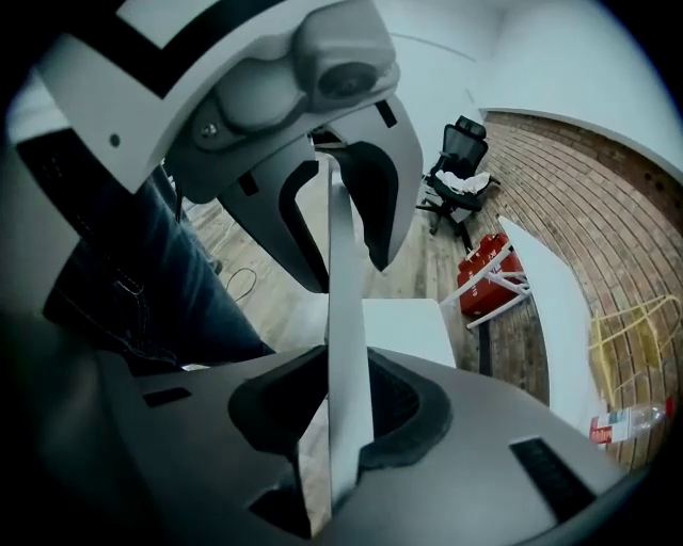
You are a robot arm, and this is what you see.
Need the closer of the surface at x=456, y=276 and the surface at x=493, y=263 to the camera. surface at x=493, y=263
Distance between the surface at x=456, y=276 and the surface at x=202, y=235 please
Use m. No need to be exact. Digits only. 2.25
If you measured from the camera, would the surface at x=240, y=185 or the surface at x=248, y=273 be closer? surface at x=240, y=185
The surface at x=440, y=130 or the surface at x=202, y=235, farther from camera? surface at x=440, y=130
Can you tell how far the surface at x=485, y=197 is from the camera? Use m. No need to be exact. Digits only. 1.27
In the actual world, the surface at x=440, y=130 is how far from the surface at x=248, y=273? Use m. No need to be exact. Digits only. 3.02
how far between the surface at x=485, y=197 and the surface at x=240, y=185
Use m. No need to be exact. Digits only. 2.05
